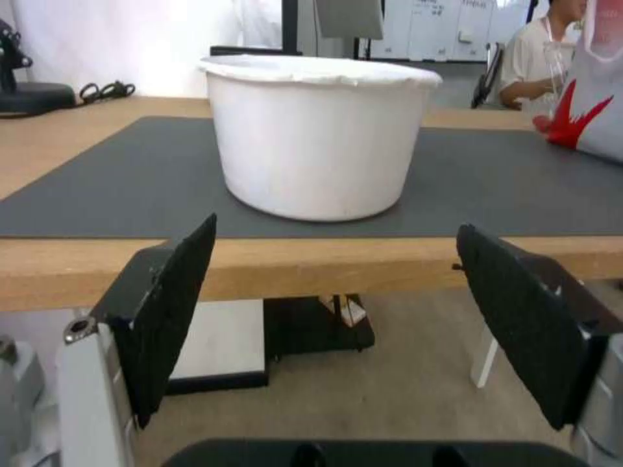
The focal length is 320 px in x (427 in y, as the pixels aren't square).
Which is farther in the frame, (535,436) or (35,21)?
(535,436)

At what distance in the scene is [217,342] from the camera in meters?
1.080

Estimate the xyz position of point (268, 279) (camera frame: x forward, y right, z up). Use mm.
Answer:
(248, -33, -27)

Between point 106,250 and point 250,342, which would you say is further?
point 250,342

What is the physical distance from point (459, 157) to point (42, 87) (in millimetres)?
770

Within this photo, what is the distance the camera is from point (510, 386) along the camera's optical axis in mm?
1218

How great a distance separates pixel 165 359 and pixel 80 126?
0.567 meters

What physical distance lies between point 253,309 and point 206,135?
64.1 centimetres

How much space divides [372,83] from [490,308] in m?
0.158

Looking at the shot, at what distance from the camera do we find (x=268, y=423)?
1.049m

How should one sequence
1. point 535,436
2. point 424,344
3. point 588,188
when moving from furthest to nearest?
point 424,344 > point 535,436 > point 588,188

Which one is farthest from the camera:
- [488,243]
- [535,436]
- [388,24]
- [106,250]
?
[388,24]

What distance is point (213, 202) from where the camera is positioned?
1.030ft

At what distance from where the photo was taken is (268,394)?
1132 mm

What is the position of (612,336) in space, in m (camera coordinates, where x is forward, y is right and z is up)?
(0.073, 0.071, -0.018)

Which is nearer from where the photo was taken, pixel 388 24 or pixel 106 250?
pixel 106 250

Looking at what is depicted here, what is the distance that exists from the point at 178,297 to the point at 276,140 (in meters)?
0.164

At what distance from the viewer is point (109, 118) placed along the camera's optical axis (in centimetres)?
56.9

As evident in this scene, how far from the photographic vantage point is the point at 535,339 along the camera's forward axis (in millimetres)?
89

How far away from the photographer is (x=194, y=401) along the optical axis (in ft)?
3.590

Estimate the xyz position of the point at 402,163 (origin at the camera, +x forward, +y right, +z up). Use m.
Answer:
(0.290, 0.085, 0.049)

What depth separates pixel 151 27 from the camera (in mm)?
745
